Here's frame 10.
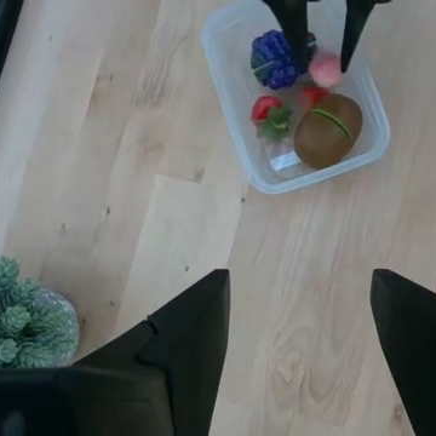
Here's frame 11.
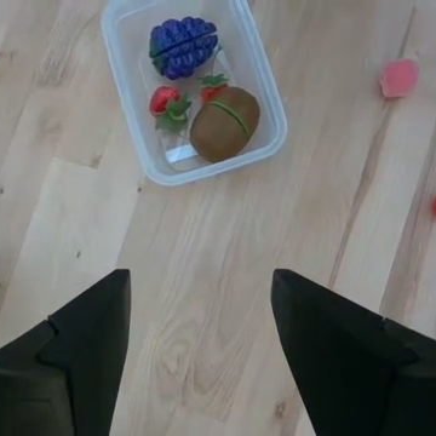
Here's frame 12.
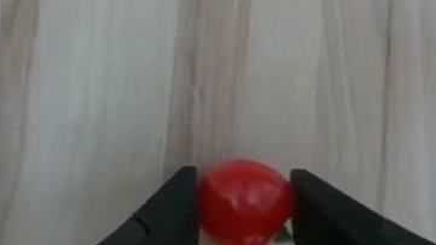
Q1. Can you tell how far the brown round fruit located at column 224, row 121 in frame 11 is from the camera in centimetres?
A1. 31.8 cm

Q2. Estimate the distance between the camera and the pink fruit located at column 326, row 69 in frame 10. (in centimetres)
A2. 34.2 cm

